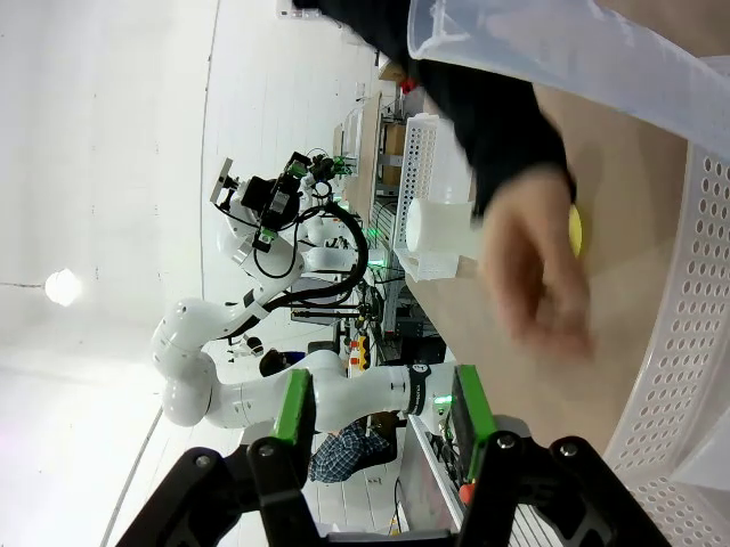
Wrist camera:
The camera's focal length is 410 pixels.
1. How do point (x=241, y=57) and point (x=605, y=62) compare, which is closer to the camera?
point (x=605, y=62)
2. Give the depth of point (x=290, y=333) relative to the camera.
around 4.35 metres
3. point (x=59, y=178) or point (x=288, y=192) nearer to camera
point (x=288, y=192)
4. Find the distance between point (x=194, y=97) and the camera.
around 3.67 metres
5. Between point (x=580, y=171) and point (x=605, y=62), what's the distance?
around 0.33 metres
